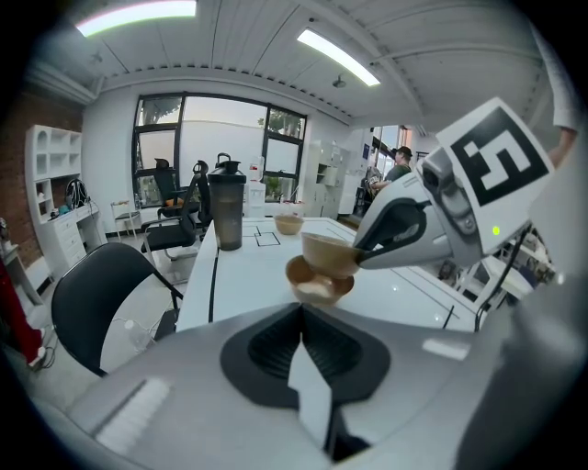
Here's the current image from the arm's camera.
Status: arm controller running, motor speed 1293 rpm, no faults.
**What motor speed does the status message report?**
The status message reports a motor speed of 1293 rpm.

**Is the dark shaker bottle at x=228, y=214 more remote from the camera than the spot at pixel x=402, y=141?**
no

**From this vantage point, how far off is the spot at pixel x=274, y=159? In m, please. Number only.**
2.80

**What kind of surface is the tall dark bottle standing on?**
It is standing on a white table with black line markings.

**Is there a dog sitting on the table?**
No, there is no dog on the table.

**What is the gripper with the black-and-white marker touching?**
A tan bowl

